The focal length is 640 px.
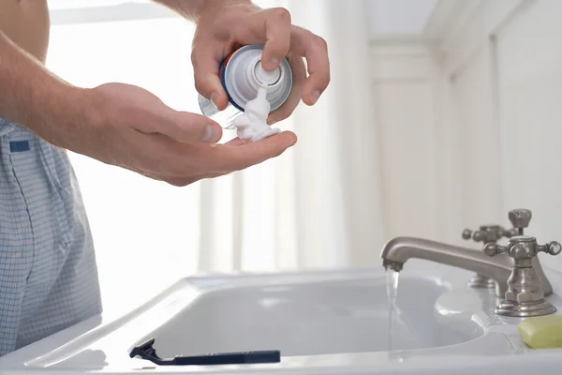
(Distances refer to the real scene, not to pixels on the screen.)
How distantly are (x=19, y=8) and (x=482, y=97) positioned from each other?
0.80 meters

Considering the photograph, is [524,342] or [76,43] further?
[76,43]

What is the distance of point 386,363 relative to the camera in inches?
15.7

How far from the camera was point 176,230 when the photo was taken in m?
1.75

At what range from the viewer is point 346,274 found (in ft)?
2.86

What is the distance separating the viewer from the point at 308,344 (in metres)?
0.81

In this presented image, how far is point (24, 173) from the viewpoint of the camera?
655 mm

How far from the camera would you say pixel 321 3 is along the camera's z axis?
5.43 feet

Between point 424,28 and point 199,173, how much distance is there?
1.17 metres

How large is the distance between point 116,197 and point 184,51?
1.45 feet

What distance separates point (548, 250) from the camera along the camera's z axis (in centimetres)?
59

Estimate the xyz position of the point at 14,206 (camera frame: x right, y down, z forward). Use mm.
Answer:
(-262, 19, 633)

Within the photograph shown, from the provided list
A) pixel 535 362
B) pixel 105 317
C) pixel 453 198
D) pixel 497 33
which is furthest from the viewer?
pixel 453 198

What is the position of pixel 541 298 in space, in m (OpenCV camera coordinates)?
(0.24, 0.10, 0.58)

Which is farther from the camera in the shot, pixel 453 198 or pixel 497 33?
pixel 453 198

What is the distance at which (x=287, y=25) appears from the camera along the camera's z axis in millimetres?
546

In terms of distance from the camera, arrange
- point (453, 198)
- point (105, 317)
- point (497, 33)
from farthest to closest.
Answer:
1. point (453, 198)
2. point (497, 33)
3. point (105, 317)

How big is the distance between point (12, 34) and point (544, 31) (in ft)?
2.03

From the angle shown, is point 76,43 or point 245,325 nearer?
point 245,325

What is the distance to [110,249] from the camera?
1769 millimetres

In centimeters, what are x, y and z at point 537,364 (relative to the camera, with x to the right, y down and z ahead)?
(15, 11, 38)

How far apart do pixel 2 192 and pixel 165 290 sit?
27 cm

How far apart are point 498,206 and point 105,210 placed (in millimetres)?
1101
